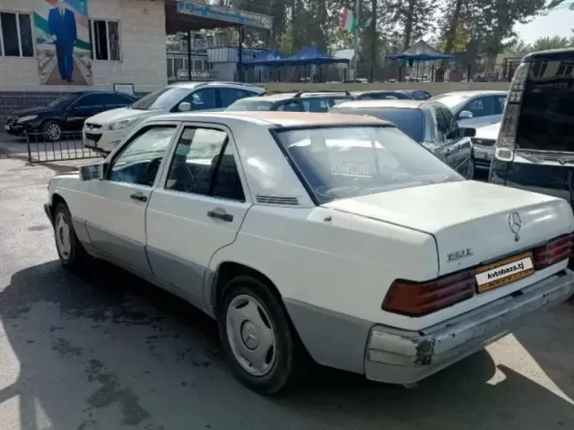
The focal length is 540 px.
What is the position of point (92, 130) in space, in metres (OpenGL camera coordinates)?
(-4.57, 2.00, -12.80)

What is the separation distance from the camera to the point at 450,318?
2.70 metres

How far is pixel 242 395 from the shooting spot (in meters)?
3.31

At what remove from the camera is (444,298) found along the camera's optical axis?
263 centimetres

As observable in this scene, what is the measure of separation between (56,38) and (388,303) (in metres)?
20.9

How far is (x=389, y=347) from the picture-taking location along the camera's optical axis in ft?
8.50

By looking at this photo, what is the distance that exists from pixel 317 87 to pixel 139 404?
85.5 feet

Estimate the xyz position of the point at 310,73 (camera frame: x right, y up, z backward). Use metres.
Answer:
(1.86, 11.07, -42.56)

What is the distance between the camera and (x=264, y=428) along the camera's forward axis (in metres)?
2.98

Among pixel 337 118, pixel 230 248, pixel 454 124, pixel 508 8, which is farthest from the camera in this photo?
pixel 508 8

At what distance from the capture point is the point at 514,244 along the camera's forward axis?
2.96 meters

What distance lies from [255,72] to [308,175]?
123ft

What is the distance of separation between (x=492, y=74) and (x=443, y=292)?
29592mm

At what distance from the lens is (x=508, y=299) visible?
297 cm

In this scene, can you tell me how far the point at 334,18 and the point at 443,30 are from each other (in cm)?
1362

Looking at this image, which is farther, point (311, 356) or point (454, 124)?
point (454, 124)

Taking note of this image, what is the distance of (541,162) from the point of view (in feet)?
15.0

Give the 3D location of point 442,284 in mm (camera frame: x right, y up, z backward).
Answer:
(747, -334, -2609)

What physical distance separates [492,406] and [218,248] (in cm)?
189

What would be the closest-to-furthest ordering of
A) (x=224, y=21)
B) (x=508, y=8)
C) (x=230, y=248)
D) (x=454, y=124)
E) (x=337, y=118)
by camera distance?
(x=230, y=248) → (x=337, y=118) → (x=454, y=124) → (x=224, y=21) → (x=508, y=8)

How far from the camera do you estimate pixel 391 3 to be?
160 feet

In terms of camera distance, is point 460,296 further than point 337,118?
No
